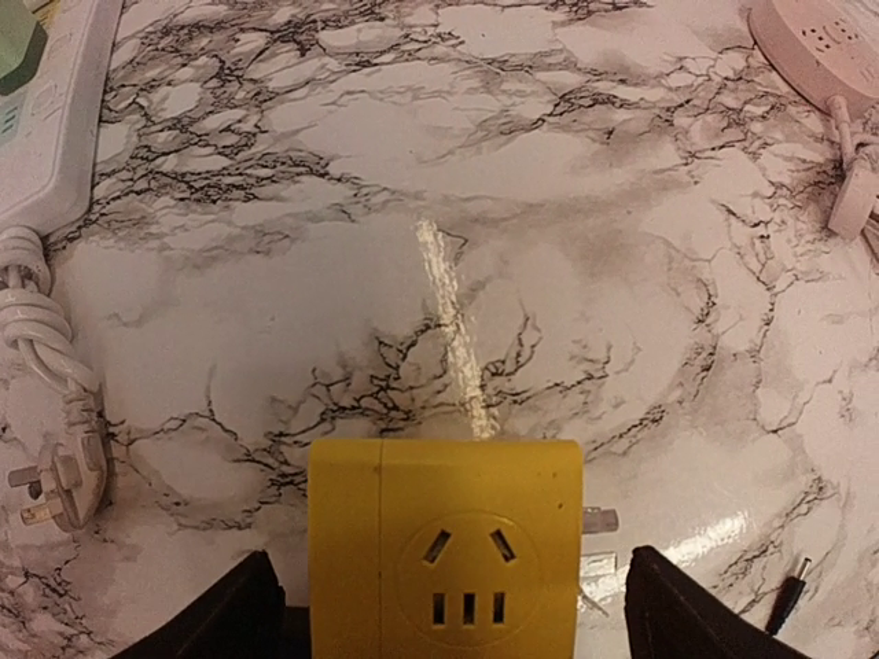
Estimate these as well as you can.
[request] please estimate depth for the yellow cube adapter located at <441, 542>
Roughly is fine.
[reply] The image puts the yellow cube adapter located at <441, 542> at a depth of 9 cm.
